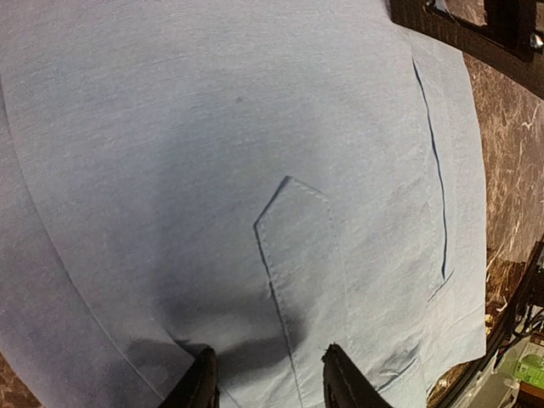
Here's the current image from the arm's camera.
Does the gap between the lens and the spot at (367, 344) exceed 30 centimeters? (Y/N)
N.
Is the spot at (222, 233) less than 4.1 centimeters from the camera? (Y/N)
N.
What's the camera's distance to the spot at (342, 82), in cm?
Roughly 10.3 centimeters.
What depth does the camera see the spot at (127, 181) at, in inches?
Roughly 2.9 inches.
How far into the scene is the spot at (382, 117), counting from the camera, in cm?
Roughly 11.4 centimeters.
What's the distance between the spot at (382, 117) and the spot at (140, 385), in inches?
Roughly 5.5 inches.
